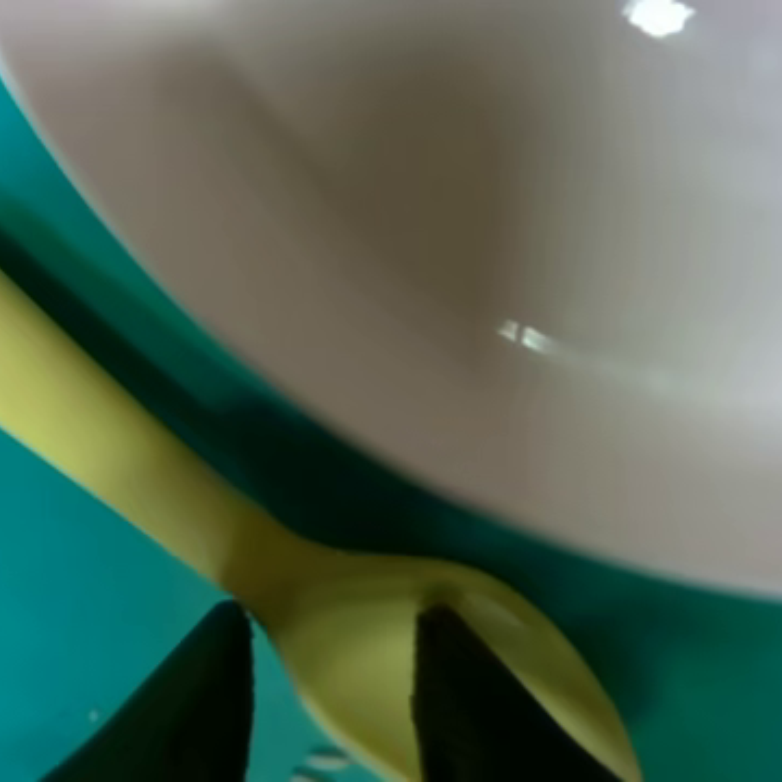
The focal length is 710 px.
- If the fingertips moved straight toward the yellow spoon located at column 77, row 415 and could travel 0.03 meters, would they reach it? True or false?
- False
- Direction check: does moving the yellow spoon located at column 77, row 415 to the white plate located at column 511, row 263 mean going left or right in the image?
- Right
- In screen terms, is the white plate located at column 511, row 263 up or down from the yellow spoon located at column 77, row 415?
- Up
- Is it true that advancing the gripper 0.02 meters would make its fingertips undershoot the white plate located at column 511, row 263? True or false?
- False
